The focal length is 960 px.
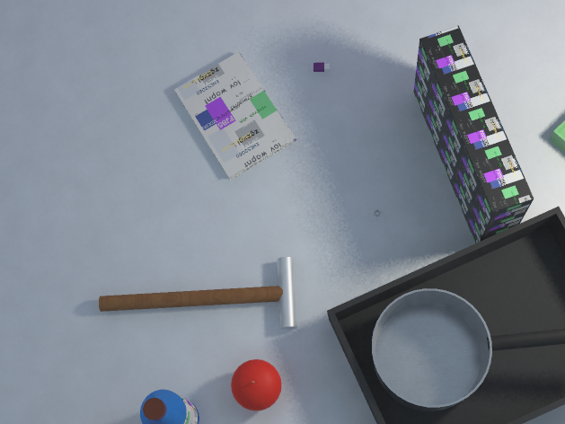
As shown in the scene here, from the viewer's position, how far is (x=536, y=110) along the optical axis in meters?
1.56

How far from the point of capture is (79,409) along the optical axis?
4.868ft

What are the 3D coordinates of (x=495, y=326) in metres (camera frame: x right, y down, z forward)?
(0.324, 0.174, 1.464)

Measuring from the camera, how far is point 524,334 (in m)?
1.36

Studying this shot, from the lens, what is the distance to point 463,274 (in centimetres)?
149.0

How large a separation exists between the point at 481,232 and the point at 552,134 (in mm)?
221

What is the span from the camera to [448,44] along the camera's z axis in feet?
4.57

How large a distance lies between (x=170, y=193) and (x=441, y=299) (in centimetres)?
47.3

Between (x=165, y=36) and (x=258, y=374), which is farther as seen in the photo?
(x=165, y=36)

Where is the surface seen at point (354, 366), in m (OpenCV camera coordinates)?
(0.104, 0.224, 1.393)

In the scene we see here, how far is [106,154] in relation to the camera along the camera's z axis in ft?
5.25

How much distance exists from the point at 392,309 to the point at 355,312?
7.3 centimetres

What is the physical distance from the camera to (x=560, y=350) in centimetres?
144.5

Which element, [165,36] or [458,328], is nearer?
[458,328]

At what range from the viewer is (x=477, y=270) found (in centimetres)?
149.0

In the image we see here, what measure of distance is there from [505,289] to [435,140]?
26.2 centimetres
